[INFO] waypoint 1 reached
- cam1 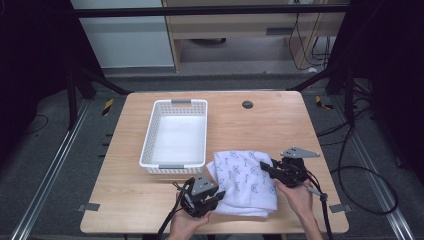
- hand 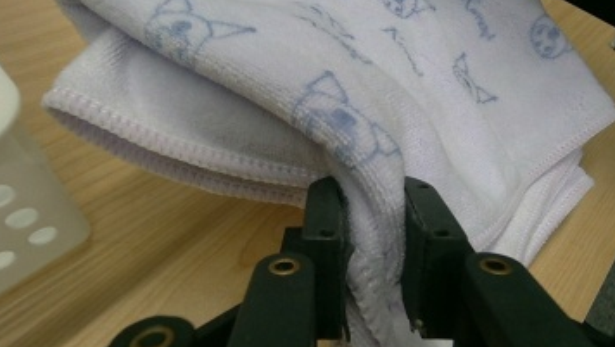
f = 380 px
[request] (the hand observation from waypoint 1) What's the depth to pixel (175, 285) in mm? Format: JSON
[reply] {"result_mm": 164}
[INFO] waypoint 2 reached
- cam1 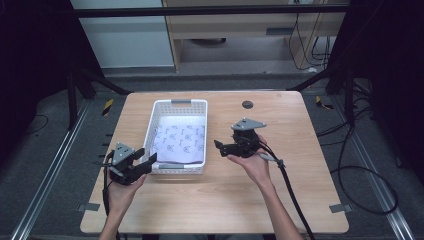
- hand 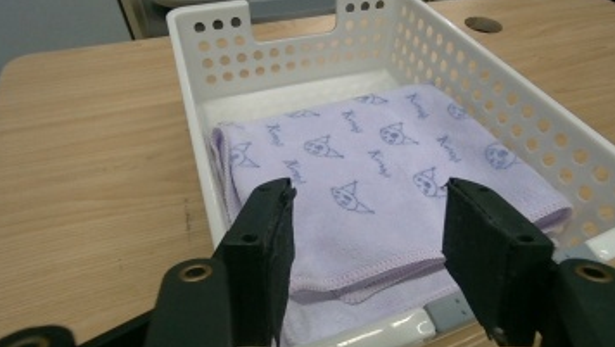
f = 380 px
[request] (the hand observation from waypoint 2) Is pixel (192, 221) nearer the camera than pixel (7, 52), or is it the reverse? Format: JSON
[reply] {"result": "pixel (192, 221)"}
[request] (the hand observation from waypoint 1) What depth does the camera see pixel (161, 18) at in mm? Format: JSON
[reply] {"result_mm": 91}
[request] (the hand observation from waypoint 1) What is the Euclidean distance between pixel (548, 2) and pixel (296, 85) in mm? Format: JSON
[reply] {"result_mm": 383}
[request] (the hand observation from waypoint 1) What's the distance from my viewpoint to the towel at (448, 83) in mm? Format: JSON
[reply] {"result_mm": 165}
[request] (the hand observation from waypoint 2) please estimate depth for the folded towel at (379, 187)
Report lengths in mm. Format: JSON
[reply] {"result_mm": 241}
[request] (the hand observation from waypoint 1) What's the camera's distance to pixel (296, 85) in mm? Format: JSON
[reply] {"result_mm": 88}
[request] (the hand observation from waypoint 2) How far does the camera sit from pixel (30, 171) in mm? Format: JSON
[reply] {"result_mm": 293}
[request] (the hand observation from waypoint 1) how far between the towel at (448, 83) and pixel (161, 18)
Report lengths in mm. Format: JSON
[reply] {"result_mm": 122}
